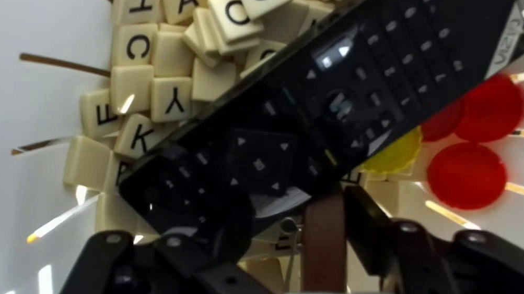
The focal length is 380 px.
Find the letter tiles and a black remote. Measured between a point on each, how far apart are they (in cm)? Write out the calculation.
Letter tiles: at (172, 48), depth: about 15.7 cm
Black remote: at (321, 98), depth: about 14.0 cm
Difference across the image: about 6.1 cm
Depth difference = 15.7 - 14.0 = 1.7 cm
Straight-line distance = sqrt(difference across the image^2 + depth difference^2) = sqrt(6.1^2 + 1.7^2) = 6.3 cm
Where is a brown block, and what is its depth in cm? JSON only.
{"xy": [325, 249], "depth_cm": 14.8}
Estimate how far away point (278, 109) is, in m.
0.14
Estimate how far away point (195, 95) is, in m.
0.16
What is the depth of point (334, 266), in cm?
14.5
